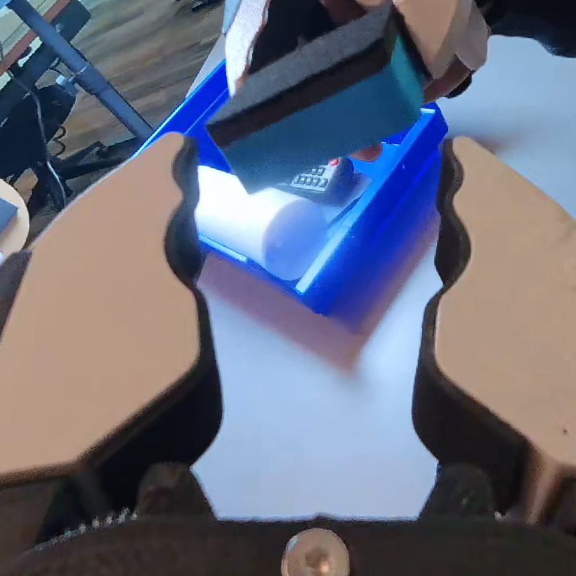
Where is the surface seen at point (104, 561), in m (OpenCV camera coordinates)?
(-0.016, 0.023, 0.057)

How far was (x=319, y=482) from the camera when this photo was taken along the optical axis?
0.410 metres

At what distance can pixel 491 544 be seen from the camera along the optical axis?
56mm

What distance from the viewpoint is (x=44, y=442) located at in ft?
0.229

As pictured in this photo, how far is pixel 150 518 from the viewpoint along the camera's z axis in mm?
62

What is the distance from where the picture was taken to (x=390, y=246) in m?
0.480

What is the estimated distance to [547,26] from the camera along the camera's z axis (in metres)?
0.269

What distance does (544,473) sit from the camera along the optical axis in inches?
2.57

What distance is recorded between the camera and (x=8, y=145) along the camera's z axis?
2.237 meters

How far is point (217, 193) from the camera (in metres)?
0.537
